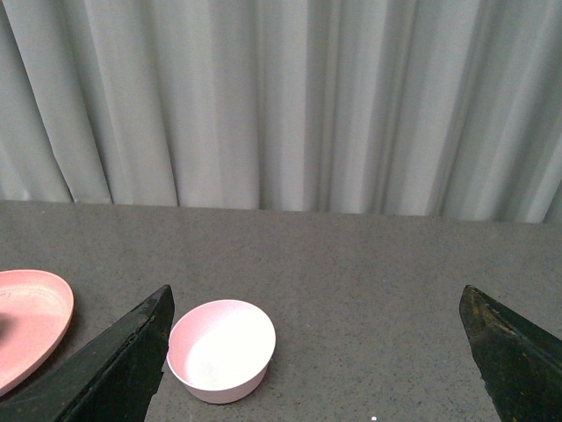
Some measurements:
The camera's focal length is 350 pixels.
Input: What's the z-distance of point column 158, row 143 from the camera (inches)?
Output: roughly 26.8 in
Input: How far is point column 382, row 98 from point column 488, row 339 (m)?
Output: roughly 0.609 m
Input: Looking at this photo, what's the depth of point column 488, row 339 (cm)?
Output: roughly 8.7 cm
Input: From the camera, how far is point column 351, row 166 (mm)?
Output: roughly 707 mm
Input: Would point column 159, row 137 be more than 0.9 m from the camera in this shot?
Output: no
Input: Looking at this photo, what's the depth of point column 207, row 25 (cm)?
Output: roughly 55.8 cm
